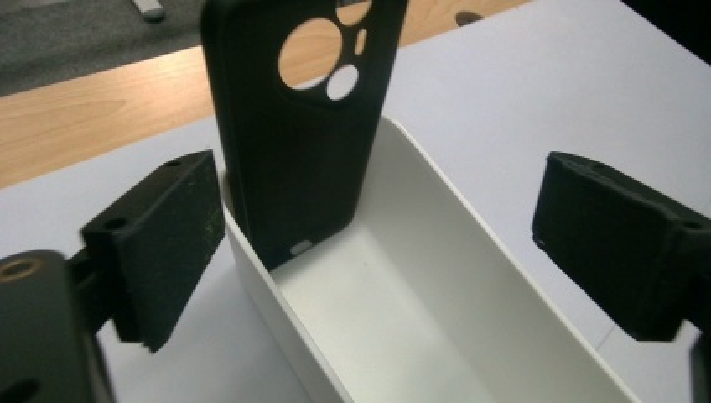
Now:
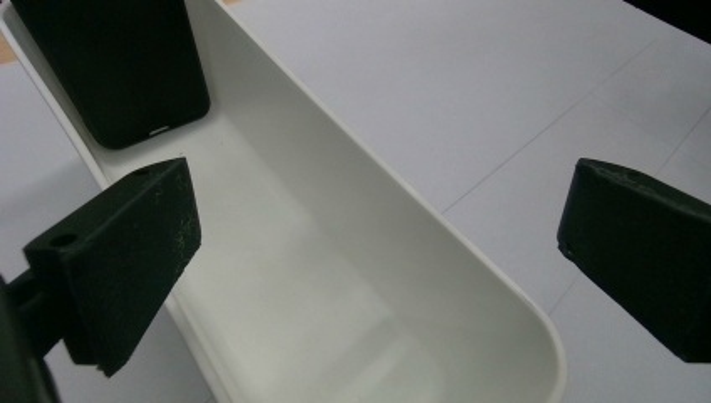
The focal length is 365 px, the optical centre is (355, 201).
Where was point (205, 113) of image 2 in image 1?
[347, 223]
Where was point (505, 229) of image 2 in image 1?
[653, 377]
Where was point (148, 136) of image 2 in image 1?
[291, 256]
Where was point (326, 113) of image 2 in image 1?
[580, 338]
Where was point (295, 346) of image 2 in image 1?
out of view
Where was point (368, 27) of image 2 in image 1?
[485, 105]
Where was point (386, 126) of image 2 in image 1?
[521, 240]
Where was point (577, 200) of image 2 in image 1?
on the gripper
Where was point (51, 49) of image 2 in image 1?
[244, 205]
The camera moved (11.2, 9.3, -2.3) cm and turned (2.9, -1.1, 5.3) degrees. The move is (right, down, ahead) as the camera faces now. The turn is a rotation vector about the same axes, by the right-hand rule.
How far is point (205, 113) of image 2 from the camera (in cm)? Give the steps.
Same point in image 1: (347, 223)
Lens distortion: small
Corrected for the turn = (347, 223) rotated by (-2.9, 1.1, -5.3) degrees = (357, 242)
Shift in x = 357 − 205 = 152 px
Pixels from centre = 357 − 355 = 2 px
Depth = (focal length × move right − pixels from centre × move ahead) / shift = (365 × 11.2 − 2 × (-2.3)) / 152 = (4088 − (-4.6)) / 152 = 4092.6 / 152 = 26.9 cm
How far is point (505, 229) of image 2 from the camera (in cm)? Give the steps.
Same point in image 1: (653, 377)
Lens distortion: small
Corrected for the turn = (653, 377) rotated by (-2.9, 1.1, -5.3) degrees = (689, 373)
Shift in x = 689 − 505 = 184 px
Pixels from centre = 689 − 355 = 334 px
Depth = (focal length × move right − pixels from centre × move ahead) / shift = (365 × 11.2 − 334 × (-2.3)) / 184 = (4088 − (-768.2)) / 184 = 4856.2 / 184 = 26.4 cm
